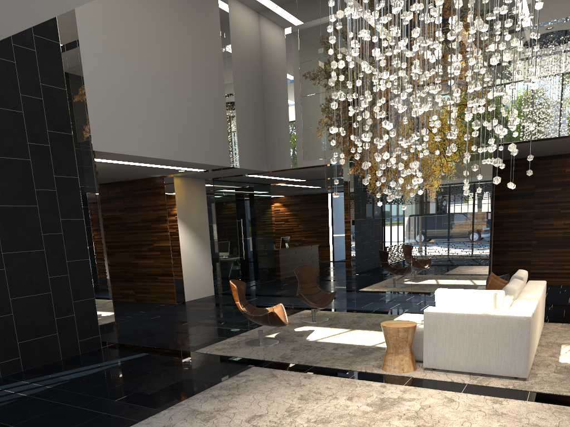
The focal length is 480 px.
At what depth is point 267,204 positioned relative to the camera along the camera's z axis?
14.3m

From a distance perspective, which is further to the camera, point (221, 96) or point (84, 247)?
point (221, 96)

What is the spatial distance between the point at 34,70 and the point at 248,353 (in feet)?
14.5

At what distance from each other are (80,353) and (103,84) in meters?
3.84

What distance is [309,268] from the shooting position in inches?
332

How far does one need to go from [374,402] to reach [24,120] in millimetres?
5388

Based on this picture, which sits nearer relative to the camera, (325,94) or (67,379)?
(67,379)

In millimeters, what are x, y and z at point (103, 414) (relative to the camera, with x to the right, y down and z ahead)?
(-1695, 1834, 4182)

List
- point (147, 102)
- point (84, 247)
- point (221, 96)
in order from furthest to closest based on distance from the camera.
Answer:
1. point (221, 96)
2. point (147, 102)
3. point (84, 247)

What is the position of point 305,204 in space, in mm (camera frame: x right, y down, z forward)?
(855, -341, 20588)

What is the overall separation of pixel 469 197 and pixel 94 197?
630cm

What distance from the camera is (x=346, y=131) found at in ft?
30.1

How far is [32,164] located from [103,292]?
191 centimetres

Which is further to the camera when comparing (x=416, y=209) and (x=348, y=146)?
(x=348, y=146)

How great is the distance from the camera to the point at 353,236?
33.0 feet

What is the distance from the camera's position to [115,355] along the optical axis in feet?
20.8

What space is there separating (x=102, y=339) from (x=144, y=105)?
3.71 m

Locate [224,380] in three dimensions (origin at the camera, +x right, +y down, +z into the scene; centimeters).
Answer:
(-67, 180, 502)

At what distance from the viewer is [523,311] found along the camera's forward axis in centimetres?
467

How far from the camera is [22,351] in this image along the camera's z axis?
585 cm

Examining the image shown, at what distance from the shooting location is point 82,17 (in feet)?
24.0

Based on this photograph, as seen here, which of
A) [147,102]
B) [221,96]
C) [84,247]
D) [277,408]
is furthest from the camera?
[221,96]

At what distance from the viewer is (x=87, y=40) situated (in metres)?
7.33
